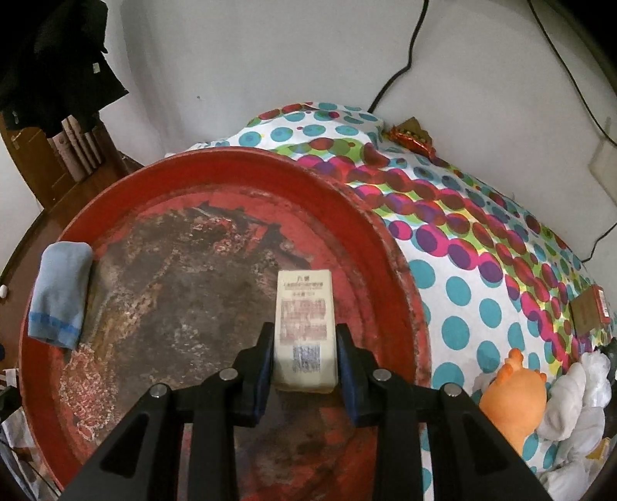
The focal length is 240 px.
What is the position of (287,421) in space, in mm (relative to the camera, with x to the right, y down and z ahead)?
(-9, 86, 111)

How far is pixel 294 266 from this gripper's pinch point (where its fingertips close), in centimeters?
5.1

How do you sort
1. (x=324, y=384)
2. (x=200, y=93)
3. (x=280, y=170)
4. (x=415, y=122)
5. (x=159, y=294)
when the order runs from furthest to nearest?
1. (x=200, y=93)
2. (x=415, y=122)
3. (x=280, y=170)
4. (x=159, y=294)
5. (x=324, y=384)

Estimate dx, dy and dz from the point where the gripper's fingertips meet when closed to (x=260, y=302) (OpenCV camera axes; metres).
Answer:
(-0.030, -0.013, 0.022)

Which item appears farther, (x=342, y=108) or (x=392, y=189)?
(x=342, y=108)

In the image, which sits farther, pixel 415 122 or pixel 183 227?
pixel 415 122

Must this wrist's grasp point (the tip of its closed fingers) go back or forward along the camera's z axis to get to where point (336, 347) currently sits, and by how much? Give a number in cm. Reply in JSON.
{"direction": "back", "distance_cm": 2.3}

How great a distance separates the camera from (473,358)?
0.405 ft

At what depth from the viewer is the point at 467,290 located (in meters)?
0.151

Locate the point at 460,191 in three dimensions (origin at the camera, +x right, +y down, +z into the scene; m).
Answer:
(0.171, -0.082, 0.210)

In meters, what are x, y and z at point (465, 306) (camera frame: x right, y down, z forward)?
(0.119, 0.030, 0.144)

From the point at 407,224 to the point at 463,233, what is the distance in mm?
58

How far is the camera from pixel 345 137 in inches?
8.72

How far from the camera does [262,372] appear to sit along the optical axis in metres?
0.079

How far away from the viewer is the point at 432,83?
0.184m

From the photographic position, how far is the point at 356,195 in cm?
14.9

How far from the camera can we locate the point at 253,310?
14.8cm

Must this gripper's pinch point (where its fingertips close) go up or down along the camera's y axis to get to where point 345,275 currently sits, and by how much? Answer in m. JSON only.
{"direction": "up", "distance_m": 0.030}

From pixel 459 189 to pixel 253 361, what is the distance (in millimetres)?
263

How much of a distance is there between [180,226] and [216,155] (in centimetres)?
7.3

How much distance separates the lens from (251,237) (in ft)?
0.590

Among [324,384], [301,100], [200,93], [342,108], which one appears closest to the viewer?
[324,384]

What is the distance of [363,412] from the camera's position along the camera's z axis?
0.197 feet

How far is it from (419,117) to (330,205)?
206 millimetres

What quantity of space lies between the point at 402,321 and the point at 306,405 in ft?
0.228

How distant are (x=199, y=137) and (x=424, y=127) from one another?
60.4cm

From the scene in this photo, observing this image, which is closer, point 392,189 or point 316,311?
point 316,311
